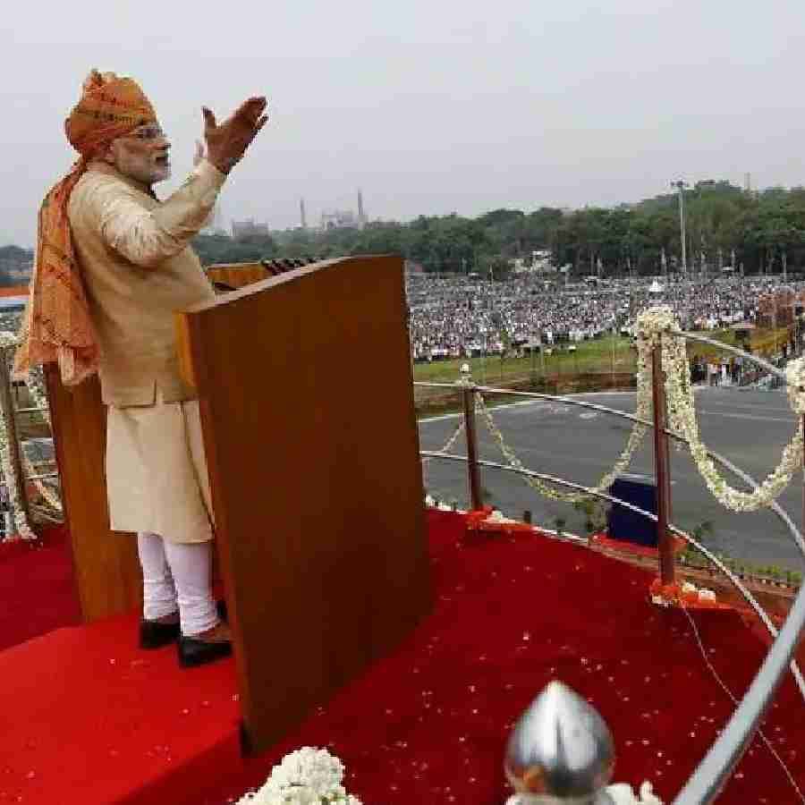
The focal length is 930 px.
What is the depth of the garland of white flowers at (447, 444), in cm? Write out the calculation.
Endpoints: (422, 461), (464, 423)
Actual size ≈ 35.6 cm
Apparent size = √((464 − 422)² + (461 − 423)²) = 57 px
Depth = focal length × actual size ÷ apparent size = 930 × 35.6 ÷ 57 = 580.8 cm
